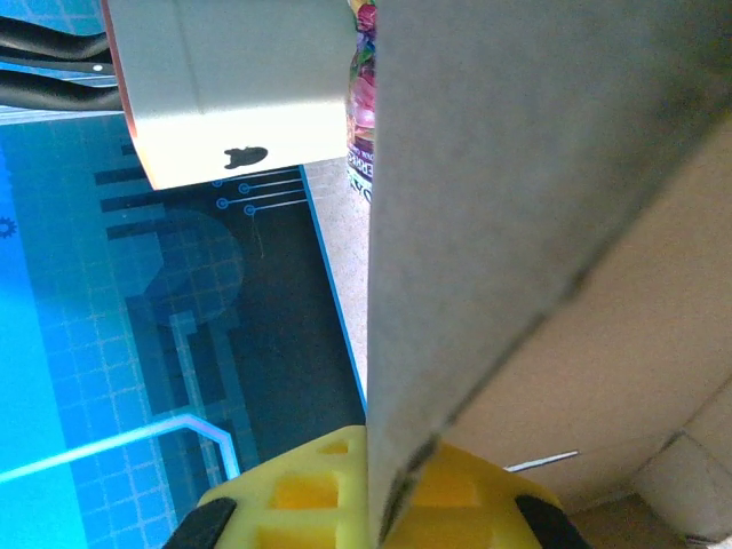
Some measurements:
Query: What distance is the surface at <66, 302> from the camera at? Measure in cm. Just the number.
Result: 62.2
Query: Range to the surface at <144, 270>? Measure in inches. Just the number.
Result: 25.9
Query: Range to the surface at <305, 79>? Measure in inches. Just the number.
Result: 14.5
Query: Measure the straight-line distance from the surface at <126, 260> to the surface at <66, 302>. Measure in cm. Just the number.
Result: 9.6
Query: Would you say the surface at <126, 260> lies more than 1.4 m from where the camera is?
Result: no
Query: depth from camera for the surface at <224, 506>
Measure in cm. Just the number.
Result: 6.0
